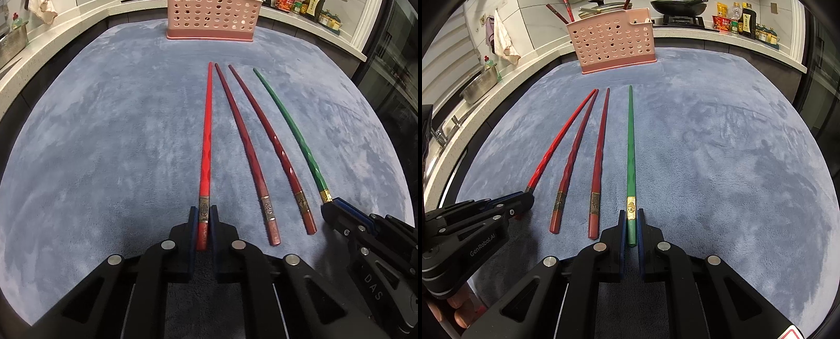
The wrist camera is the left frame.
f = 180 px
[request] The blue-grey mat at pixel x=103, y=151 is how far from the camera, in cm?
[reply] 14.2 centimeters
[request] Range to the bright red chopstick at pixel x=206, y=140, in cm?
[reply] 15.7 centimeters
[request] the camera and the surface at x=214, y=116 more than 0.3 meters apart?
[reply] no
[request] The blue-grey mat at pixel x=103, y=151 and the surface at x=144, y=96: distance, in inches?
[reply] 3.2 inches
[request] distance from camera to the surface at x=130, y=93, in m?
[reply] 0.181 meters
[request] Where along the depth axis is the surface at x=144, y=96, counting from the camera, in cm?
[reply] 18.0 centimeters
